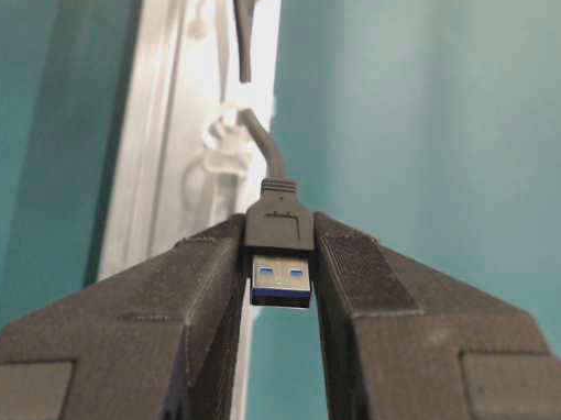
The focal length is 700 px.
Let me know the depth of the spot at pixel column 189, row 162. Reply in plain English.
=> The spot at pixel column 189, row 162 lies at roughly 286 mm from the camera.
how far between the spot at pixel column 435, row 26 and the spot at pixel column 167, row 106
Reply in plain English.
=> In the real scene, the spot at pixel column 435, row 26 and the spot at pixel column 167, row 106 are separated by 144 mm, point to point.
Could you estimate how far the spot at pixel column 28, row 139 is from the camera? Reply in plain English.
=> From the viewpoint of this photo, the spot at pixel column 28, row 139 is 308 mm away.
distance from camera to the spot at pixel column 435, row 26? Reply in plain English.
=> The spot at pixel column 435, row 26 appears at a camera distance of 347 mm.
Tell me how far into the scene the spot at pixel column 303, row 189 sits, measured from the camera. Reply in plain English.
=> In this image, the depth of the spot at pixel column 303, row 189 is roughly 312 mm.
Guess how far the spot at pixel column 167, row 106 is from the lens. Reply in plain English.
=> Measured from the camera, the spot at pixel column 167, row 106 is 293 mm away.
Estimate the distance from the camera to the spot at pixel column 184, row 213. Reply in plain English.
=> The depth of the spot at pixel column 184, row 213 is 279 mm.
